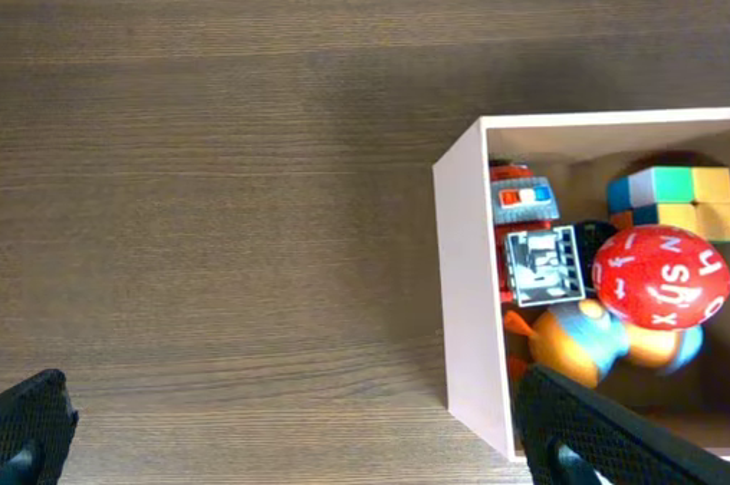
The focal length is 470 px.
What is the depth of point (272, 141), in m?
0.376
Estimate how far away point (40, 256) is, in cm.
36.6
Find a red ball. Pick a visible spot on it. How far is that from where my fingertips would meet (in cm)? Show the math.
Where the fingertips would meet: at (293, 392), depth ≈ 9.5 cm
Red ball: at (660, 270), depth ≈ 25.9 cm
Forward = object depth − fingertip depth = 25.9 − 9.5 = 16.4 cm
Right of the fingertips ≈ 20.4 cm
Down from the fingertips ≈ -1.0 cm
Straight-line distance = √(forward² + right² + down²) = √(16.4² + 20.4² + (-1.0)²) = 26.2 cm
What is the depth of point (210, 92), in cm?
38.5
